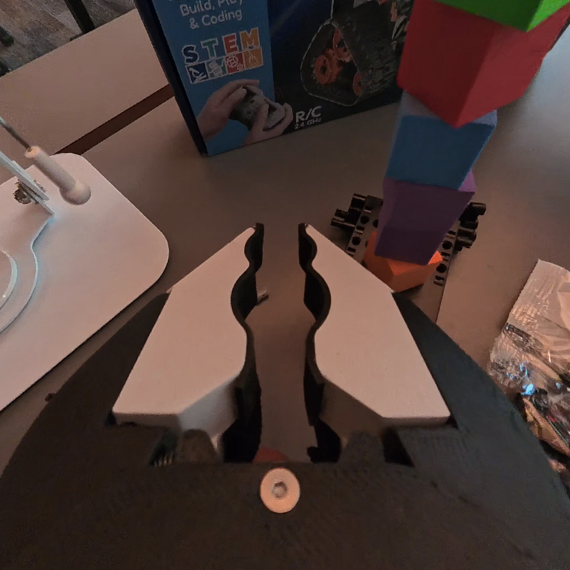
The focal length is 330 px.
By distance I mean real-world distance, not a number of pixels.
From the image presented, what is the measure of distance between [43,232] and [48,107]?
158mm

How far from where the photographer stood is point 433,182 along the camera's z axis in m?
0.11

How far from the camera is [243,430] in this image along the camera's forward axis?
0.18 meters

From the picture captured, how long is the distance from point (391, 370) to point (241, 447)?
0.13 meters

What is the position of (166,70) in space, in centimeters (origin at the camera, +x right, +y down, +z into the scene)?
(-7.1, -13.0, 18.7)

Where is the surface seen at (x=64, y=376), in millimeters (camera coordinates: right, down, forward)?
(-129, 53, 194)

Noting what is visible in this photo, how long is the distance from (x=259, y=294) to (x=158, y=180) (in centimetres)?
13.3

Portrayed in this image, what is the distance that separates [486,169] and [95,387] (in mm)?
272

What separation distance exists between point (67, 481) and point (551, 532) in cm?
7.5

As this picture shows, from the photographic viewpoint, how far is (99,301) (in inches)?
8.23

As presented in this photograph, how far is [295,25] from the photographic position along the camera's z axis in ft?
0.60

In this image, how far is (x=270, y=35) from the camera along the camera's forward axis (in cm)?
18.5

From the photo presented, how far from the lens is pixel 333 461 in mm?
168

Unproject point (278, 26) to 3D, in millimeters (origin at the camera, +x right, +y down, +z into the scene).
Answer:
(-4, -153, 182)

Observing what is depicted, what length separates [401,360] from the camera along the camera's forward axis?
76mm

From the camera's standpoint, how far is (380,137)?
25.6 centimetres

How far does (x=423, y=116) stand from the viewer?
88mm

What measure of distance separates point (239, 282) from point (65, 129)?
300 mm
